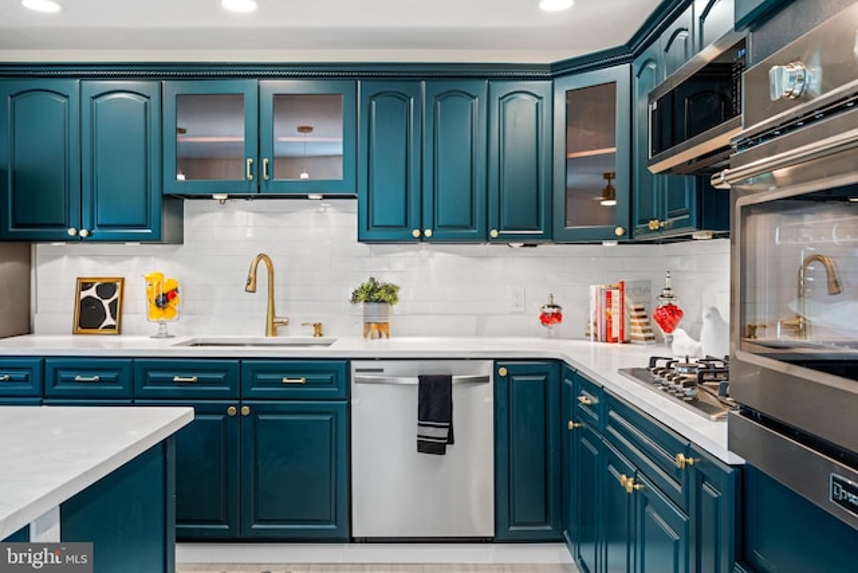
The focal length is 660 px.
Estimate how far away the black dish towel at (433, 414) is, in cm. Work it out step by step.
Edge pixels: (435, 374), (435, 455)
Physical span ≈ 36.2 cm
Span in the image = 455 − 374 = 81 px
Distance from the camera = focal length × physical span ÷ span in the image = 660 × 36.2 ÷ 81 = 295.0 cm
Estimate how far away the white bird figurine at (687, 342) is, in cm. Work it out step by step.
Edge pixels: (670, 345), (701, 345)
Physical span ≈ 11.9 cm
Span in the image = 701 − 670 = 31 px
Distance from the camera = focal length × physical span ÷ span in the image = 660 × 11.9 ÷ 31 = 253.4 cm
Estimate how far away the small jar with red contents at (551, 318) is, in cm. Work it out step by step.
Edge pixels: (554, 296), (545, 334)
Physical span ≈ 20.5 cm
Span in the image = √((554 − 545)² + (334 − 296)²) = 39 px
Distance from the camera = focal length × physical span ÷ span in the image = 660 × 20.5 ÷ 39 = 346.9 cm
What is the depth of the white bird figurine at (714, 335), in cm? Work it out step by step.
Edge pixels: (714, 306), (714, 358)
Physical span ≈ 19.3 cm
Span in the image = 358 − 306 = 52 px
Distance from the camera = focal length × physical span ÷ span in the image = 660 × 19.3 ÷ 52 = 245.0 cm
